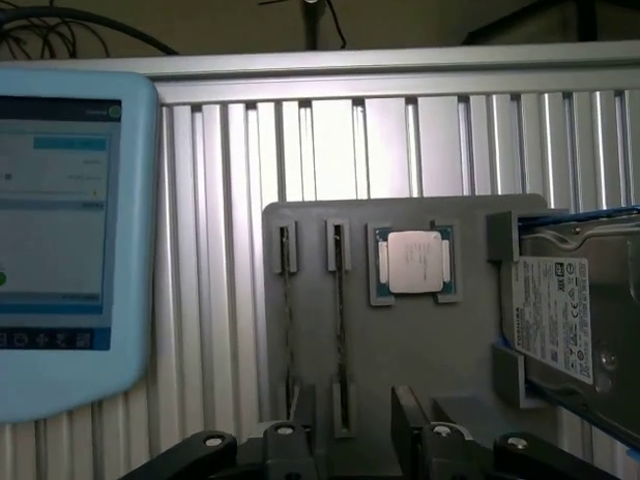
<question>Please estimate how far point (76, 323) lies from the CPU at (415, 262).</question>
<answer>227 mm.</answer>
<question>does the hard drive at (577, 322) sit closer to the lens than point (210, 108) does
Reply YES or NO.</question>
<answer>YES.</answer>
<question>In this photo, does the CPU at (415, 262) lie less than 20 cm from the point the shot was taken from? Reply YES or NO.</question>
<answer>NO.</answer>
